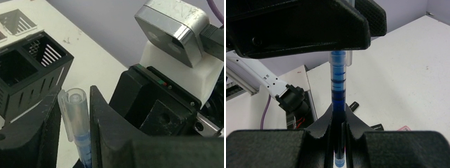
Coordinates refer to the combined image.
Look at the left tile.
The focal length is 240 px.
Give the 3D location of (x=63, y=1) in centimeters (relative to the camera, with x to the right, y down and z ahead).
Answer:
(-19.0, -32.5, 92.1)

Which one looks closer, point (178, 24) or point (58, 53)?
point (178, 24)

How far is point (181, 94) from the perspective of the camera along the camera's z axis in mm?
177

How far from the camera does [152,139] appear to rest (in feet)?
0.117

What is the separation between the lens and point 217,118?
0.227 m

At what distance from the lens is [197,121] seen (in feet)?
0.553

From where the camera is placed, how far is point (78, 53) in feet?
2.579

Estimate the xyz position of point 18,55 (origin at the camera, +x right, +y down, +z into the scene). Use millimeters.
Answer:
(-206, -62, 513)

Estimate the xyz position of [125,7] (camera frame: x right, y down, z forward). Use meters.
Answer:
(0.046, -0.252, 0.792)

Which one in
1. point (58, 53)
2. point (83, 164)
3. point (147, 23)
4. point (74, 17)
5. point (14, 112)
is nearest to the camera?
point (147, 23)

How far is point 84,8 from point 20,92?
1.714 feet

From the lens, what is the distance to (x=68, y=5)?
3.004 ft

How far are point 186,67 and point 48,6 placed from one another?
2.678ft

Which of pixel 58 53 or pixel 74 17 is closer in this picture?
pixel 58 53

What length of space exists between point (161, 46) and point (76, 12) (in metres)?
0.795

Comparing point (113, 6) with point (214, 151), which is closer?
point (214, 151)

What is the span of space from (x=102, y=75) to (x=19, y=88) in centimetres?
35.2

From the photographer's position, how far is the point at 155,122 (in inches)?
6.58

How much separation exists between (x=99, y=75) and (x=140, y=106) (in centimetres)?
57.9

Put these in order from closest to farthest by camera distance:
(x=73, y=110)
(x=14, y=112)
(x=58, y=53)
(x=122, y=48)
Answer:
(x=73, y=110) → (x=14, y=112) → (x=58, y=53) → (x=122, y=48)

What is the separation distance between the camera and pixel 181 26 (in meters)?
0.140

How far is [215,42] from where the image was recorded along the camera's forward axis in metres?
0.139

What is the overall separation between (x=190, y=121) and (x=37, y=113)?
10.5 centimetres
